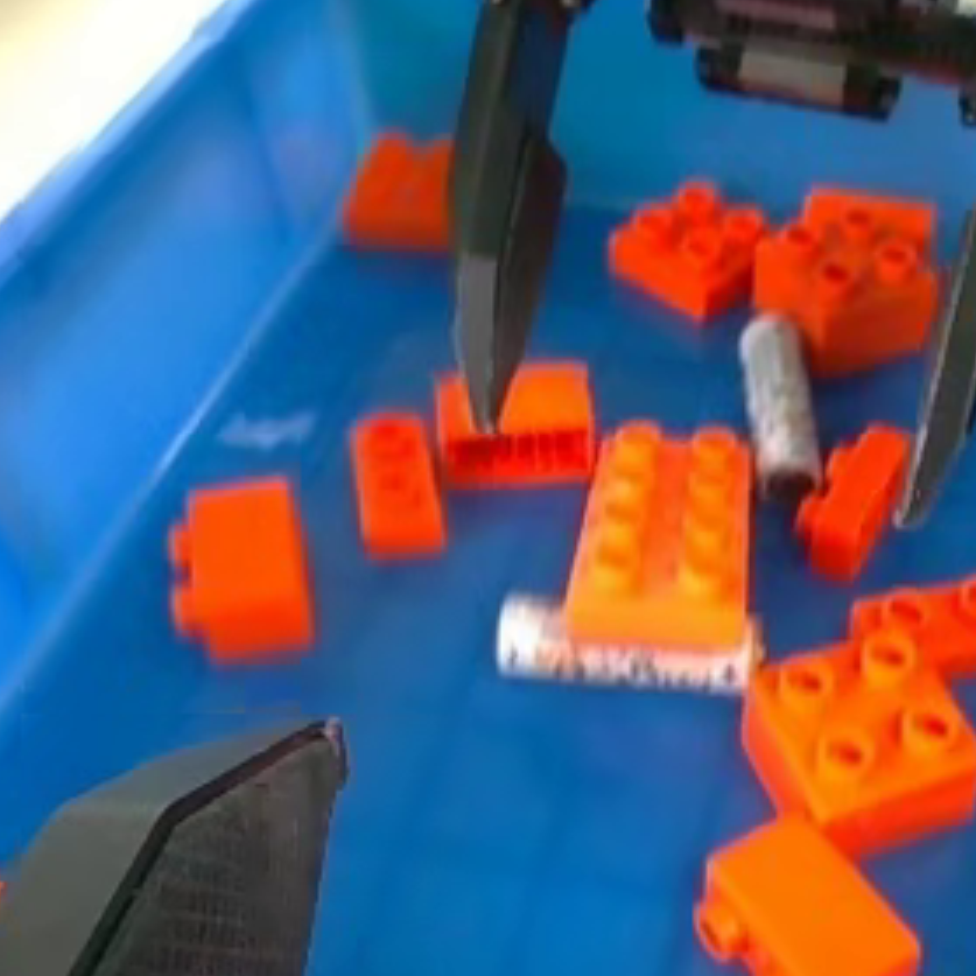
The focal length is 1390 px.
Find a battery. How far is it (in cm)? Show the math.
Location: (533, 631)
Endpoints: (497, 634), (761, 659)
Span in pixels = sqrt((761 - 497)**2 + (659 - 634)**2) = 265 px
Real span ~ 4.6 cm
Depth = focal length * real span / span in pixels = 1390 * 4.6 / 265 = 24.1 cm
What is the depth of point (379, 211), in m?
0.321
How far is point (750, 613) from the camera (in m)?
0.259
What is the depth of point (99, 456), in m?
0.256
